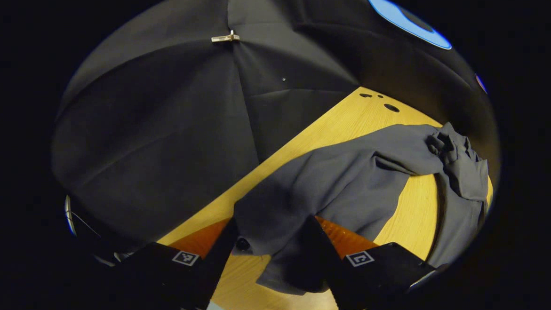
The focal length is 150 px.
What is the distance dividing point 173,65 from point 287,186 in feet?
1.530

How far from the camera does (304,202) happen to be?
14.7 cm

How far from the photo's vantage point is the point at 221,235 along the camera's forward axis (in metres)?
0.100

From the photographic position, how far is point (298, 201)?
0.149m

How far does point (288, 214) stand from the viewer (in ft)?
0.465

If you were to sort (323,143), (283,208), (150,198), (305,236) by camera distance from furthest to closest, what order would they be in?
(150,198) → (323,143) → (283,208) → (305,236)

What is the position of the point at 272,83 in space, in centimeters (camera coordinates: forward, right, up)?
(49.5, -1.1, 30.0)

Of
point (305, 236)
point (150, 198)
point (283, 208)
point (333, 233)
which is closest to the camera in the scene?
point (333, 233)

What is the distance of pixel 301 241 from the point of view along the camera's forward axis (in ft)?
0.404

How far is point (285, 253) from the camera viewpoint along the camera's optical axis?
0.375 feet

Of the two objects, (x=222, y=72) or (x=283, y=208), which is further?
(x=222, y=72)

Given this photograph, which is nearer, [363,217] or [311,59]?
[363,217]

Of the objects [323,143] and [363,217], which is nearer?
[363,217]

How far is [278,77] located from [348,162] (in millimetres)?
462

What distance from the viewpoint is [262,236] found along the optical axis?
4.90 inches

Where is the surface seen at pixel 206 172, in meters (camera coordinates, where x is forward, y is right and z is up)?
(0.531, -0.265, -0.075)

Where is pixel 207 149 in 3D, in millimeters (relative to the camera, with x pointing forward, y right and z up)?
(497, -243, 24)

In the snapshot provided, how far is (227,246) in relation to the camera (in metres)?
0.102

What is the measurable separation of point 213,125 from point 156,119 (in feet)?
0.660

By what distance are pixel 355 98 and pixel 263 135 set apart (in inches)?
15.11

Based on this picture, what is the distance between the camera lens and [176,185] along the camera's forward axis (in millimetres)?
465

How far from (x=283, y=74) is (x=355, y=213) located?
54.2cm

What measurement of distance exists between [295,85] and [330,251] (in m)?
0.583
